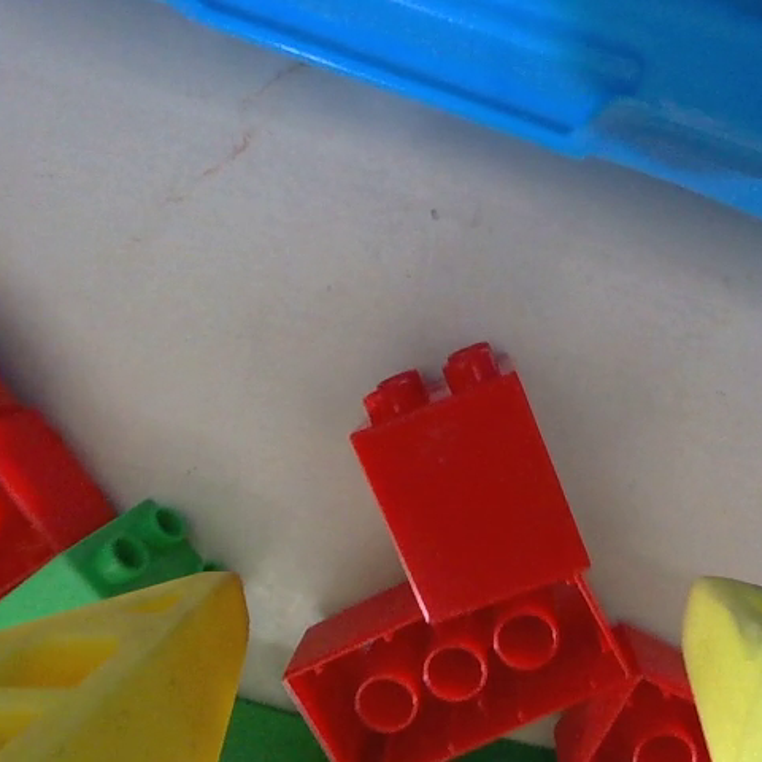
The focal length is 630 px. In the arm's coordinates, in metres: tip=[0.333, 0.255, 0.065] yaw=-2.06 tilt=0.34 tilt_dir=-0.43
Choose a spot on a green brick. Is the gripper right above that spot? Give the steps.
Green brick: pixel (142, 548)
Where the gripper would land: (469, 554)
Gap right in the image ≈ -0.067 m
Gap up in the image ≈ -0.005 m
Image right, in the arm's axes = (cos(yaw), sin(yaw)) = (cos(-2.06), sin(-2.06)) = (-0.470, -0.883)
Image up, in the arm's axes = (-sin(yaw), cos(yaw)) = (0.883, -0.470)
Move = gap right · image right + gap up · image up = -0.067 · (-0.470, -0.883) + (-0.005) · (0.883, -0.470) = (0.027, 0.062) m
Goal = tip + move = (0.333, 0.255) + (0.027, 0.062) = (0.360, 0.317) m
Distance to move = √(0.027² + 0.062²) = 0.068 m
Lined up (within 0.02 m)? 0.068 ≥ 0.02, so no
